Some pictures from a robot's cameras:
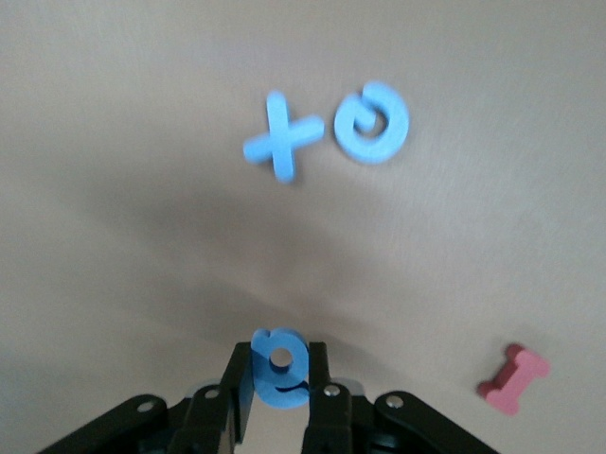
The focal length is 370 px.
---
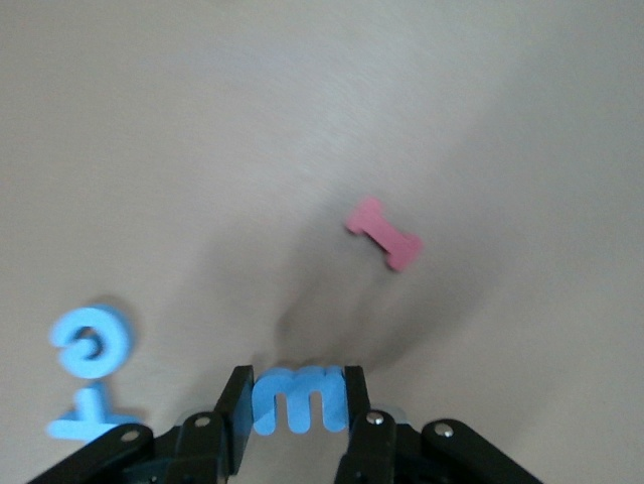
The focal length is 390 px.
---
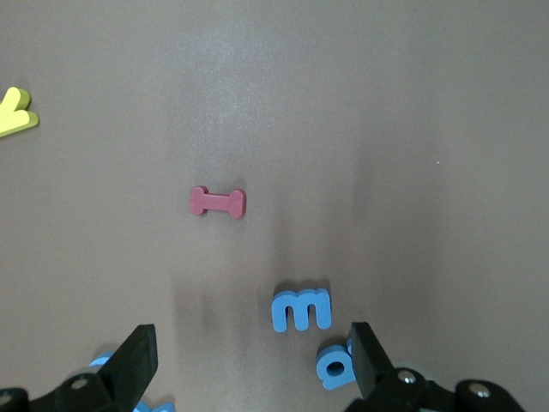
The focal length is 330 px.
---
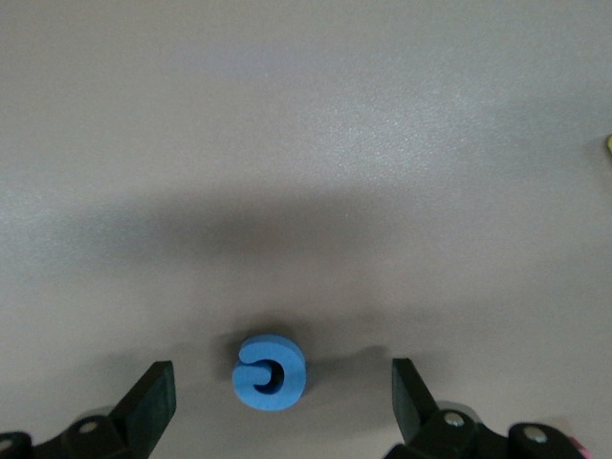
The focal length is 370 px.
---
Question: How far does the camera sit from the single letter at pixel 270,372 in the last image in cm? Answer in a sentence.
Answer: Looking through the camera, the single letter at pixel 270,372 in the last image is about 15.9 cm away.

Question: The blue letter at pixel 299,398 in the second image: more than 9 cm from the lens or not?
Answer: yes

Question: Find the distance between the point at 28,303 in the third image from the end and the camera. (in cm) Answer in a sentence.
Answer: Judging by eye, the point at 28,303 in the third image from the end is 17.0 cm from the camera.

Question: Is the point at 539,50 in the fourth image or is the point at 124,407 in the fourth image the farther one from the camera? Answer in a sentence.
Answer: Between the point at 539,50 in the fourth image and the point at 124,407 in the fourth image, the object deeper in the scene is the point at 539,50 in the fourth image.

